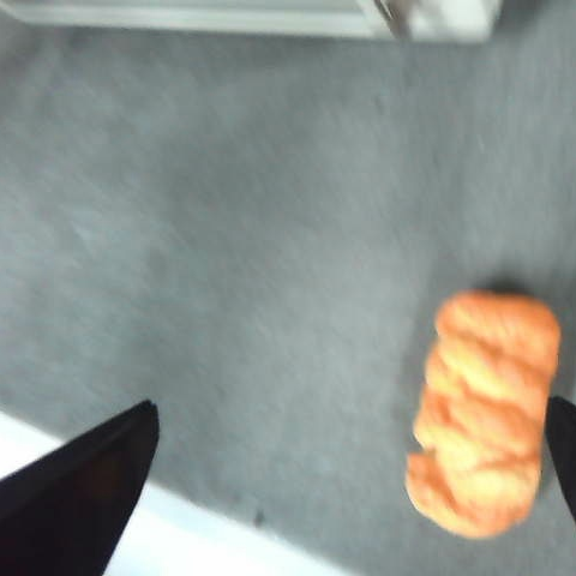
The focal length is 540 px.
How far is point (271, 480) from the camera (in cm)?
31.1
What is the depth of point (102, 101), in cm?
40.0
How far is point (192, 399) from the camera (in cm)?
33.8
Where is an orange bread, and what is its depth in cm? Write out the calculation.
Pixel: (485, 412)
Endpoints: (463, 536), (500, 294)
Apparent size = √((500 − 463)² + (536 − 294)²) = 245 px
True size ≈ 10.7 cm
Depth = focal length × true size / apparent size = 540 × 10.7 / 245 = 23.6 cm
